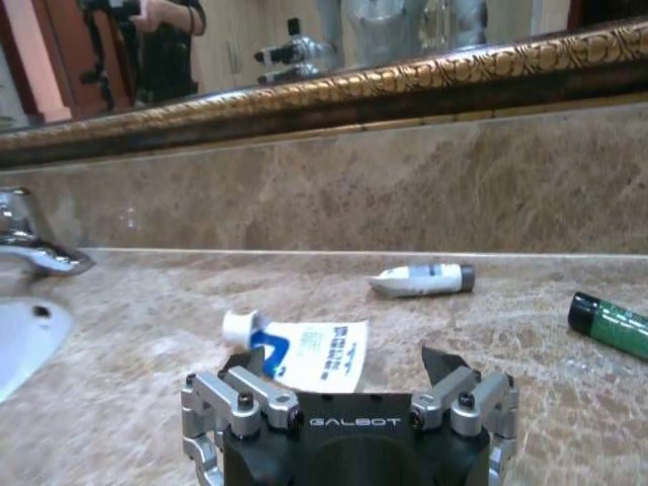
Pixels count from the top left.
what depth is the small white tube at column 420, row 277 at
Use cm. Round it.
35 centimetres
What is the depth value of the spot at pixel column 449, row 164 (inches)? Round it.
15 inches
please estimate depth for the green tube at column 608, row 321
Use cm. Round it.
26 centimetres
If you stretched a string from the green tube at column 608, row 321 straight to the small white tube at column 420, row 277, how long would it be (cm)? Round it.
15 centimetres
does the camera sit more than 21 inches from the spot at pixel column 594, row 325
No
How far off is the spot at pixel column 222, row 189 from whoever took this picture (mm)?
500 millimetres
